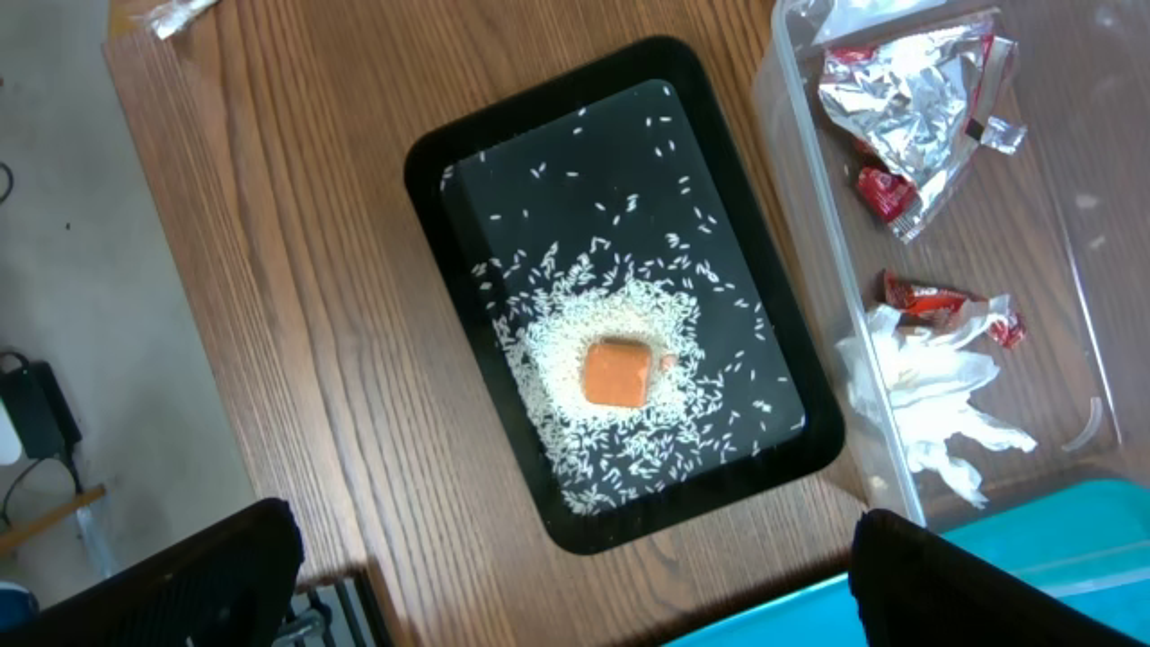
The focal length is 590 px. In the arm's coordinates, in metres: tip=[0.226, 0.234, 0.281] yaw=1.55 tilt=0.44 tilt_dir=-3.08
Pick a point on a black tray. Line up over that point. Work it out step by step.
Black tray: at (660, 62)
Spot straight below the gripper: (592, 371)
Offset right in the image ≈ 0.041 m
Offset up in the image ≈ 0.193 m
Image right, in the arm's axes = (cos(yaw), sin(yaw)) = (cos(1.55), sin(1.55)) = (0.021, 1.000)
Image up, in the arm's axes = (-sin(yaw), cos(yaw)) = (-1.000, 0.021)
Move = offset right × image right + offset up × image up = 0.041 × (0.021, 1.000) + 0.193 × (-1.000, 0.021) = (-0.192, 0.045) m
New position = tip + move = (0.226, 0.234) + (-0.192, 0.045) = (0.034, 0.279) m
Length of the move = √((-0.192)² + 0.045²) = 0.197 m
Lined up before moving (within 0.02 m)? 0.197 ≥ 0.02, so no
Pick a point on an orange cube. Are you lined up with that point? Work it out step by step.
Orange cube: at (617, 367)
Spot straight below the gripper: (592, 371)
Offset right in the image ≈ 0.015 m
Offset up in the image ≈ 0.002 m
Image right, in the arm's axes = (cos(yaw), sin(yaw)) = (cos(1.55), sin(1.55)) = (0.021, 1.000)
Image up, in the arm's axes = (-sin(yaw), cos(yaw)) = (-1.000, 0.021)
Move = offset right × image right + offset up × image up = 0.015 × (0.021, 1.000) + 0.002 × (-1.000, 0.021) = (-0.002, 0.015) m
New position = tip + move = (0.226, 0.234) + (-0.002, 0.015) = (0.224, 0.249) m
Length of the move = √((-0.002)² + 0.015²) = 0.015 m
Lined up (within 0.02 m)? 0.015 < 0.02, so yes
